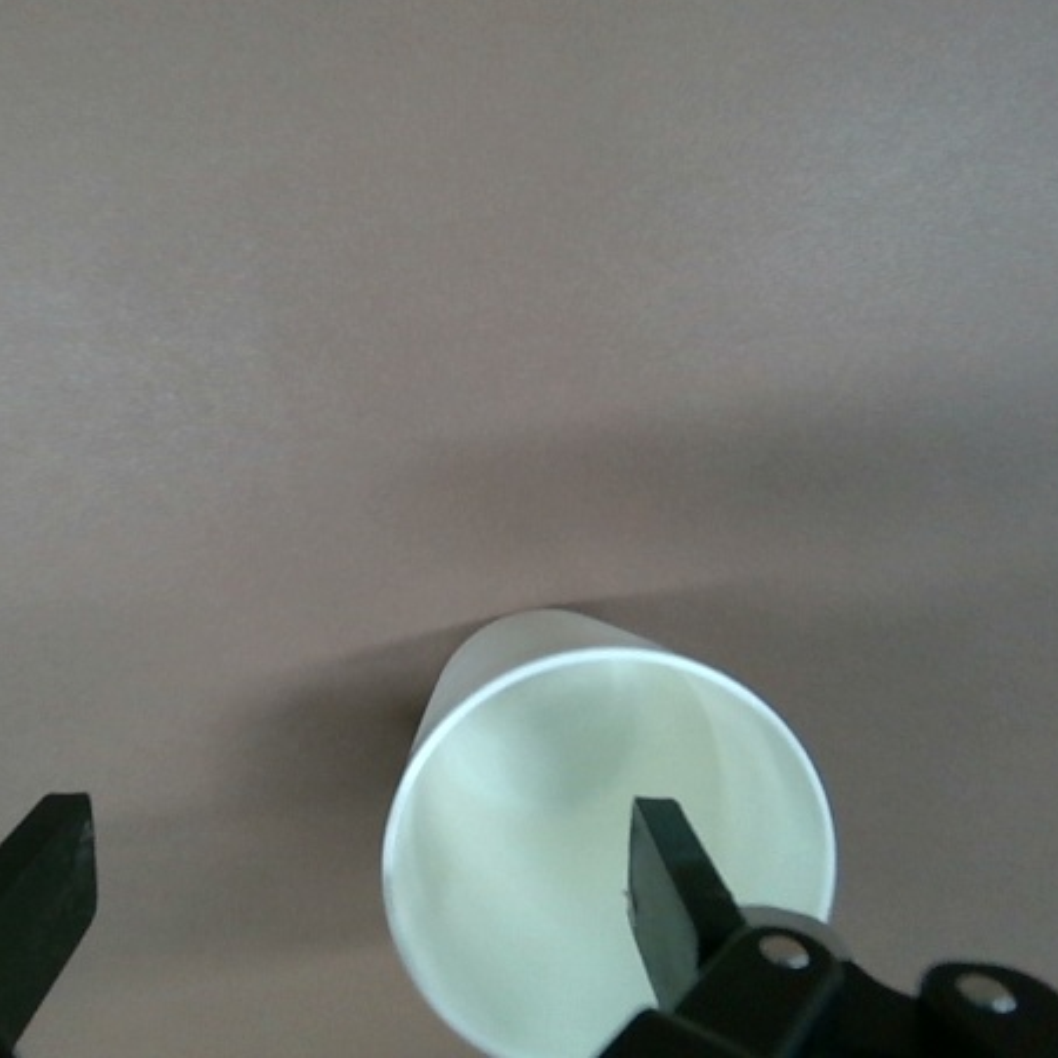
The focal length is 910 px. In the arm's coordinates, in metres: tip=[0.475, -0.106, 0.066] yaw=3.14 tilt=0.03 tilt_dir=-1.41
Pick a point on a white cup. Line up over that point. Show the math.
White cup: at (560, 718)
Going straight down, the gripper lands at: (381, 728)
Offset right in the image ≈ 0.047 m
Offset up in the image ≈ 0.002 m
Image right, in the arm's axes = (cos(yaw), sin(yaw)) = (cos(3.14), sin(3.14)) = (-1.000, 0.002)
Image up, in the arm's axes = (-sin(yaw), cos(yaw)) = (-0.002, -1.000)
Move = offset right × image right + offset up × image up = 0.047 × (-1.000, 0.002) + 0.002 × (-0.002, -1.000) = (-0.047, -0.002) m
New position = tip + move = (0.475, -0.106) + (-0.047, -0.002) = (0.428, -0.108) m
Length of the move = √((-0.047)² + (-0.002)²) = 0.047 m
Lined up to begin with (within 0.02 m)? 0.047 ≥ 0.02, so no
